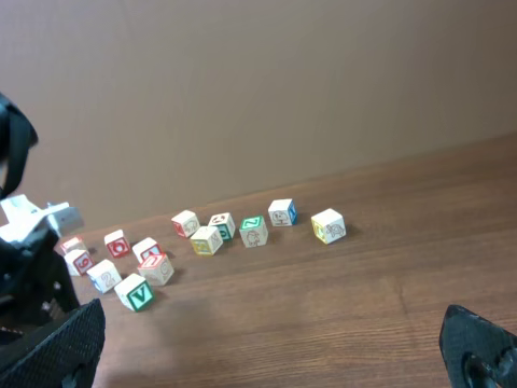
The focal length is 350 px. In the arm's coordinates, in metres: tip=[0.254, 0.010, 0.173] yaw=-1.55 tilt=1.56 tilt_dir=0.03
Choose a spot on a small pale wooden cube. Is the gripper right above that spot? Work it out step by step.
Small pale wooden cube: pixel (105, 275)
Going straight down, the gripper lands: below the picture
Error right in the picture ~ -0.282 m
Error up in the picture ~ 0.308 m
Picture right, in the arm's axes = (cos(yaw), sin(yaw)) = (cos(-1.55), sin(-1.55)) = (0.021, -1.000)
Picture up, in the arm's axes = (-sin(yaw), cos(yaw)) = (1.000, 0.021)
Move = error right * picture right + error up * picture up = -0.282 * (0.021, -1.000) + 0.308 * (1.000, 0.021) = (0.302, 0.288) m
Goal = tip + move = (0.254, 0.010) + (0.302, 0.288) = (0.556, 0.298) m
Length of the move = sqrt(0.302**2 + 0.288**2) = 0.417 m
Lined up (within 0.02 m)? 0.417 >= 0.02, so no
